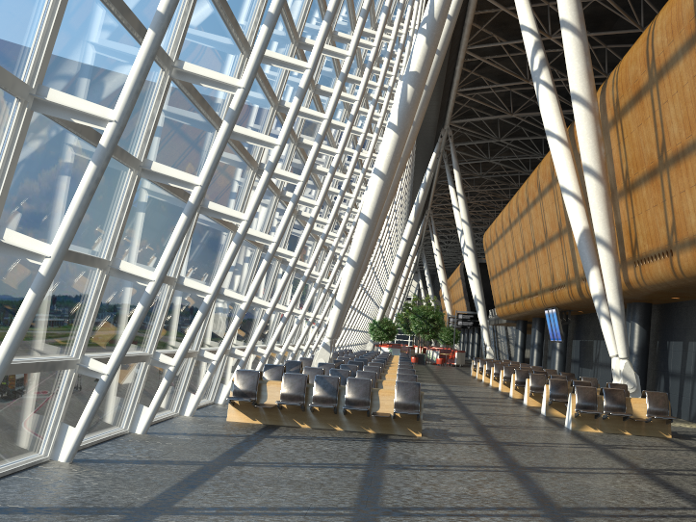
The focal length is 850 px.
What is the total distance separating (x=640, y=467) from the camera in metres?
12.0

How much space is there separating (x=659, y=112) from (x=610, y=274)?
5075 millimetres

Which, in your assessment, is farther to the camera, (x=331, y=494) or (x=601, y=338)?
(x=601, y=338)

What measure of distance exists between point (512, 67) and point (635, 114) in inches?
1273

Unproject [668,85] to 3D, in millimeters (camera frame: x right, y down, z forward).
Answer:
(5893, -3205, 16367)

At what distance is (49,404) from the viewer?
8.71 m

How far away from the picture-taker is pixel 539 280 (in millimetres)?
33644

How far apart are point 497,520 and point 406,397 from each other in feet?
20.6

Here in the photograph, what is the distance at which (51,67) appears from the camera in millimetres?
6781

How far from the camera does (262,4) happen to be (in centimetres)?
1204

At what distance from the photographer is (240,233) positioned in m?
11.7

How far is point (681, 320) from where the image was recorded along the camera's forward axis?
22653mm

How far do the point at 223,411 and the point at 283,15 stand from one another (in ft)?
22.9

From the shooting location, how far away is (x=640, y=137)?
60.6 ft

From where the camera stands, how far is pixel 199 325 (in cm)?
1166

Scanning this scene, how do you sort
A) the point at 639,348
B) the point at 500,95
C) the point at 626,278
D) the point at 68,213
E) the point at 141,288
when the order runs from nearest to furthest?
the point at 68,213
the point at 141,288
the point at 626,278
the point at 639,348
the point at 500,95

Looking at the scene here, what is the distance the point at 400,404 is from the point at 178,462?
206 inches

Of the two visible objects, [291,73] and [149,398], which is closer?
[149,398]

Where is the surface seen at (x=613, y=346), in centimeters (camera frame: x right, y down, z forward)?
(686, 223, 2227)

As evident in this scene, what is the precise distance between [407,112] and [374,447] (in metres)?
10.8

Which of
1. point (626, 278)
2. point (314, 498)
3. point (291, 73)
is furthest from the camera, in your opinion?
point (626, 278)

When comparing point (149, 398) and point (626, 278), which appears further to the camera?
point (626, 278)

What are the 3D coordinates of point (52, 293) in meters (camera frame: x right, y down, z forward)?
(-2.83, 0.31, 8.00)
